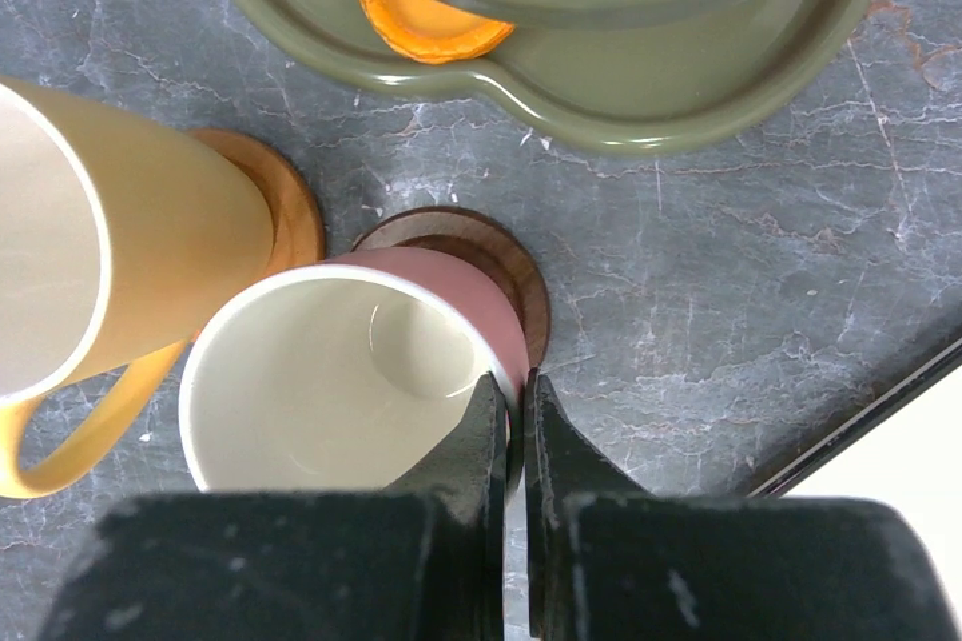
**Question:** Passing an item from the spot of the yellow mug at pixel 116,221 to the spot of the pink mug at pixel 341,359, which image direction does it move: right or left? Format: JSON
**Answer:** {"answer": "right"}

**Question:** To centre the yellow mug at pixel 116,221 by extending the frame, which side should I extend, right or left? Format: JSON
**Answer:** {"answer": "left"}

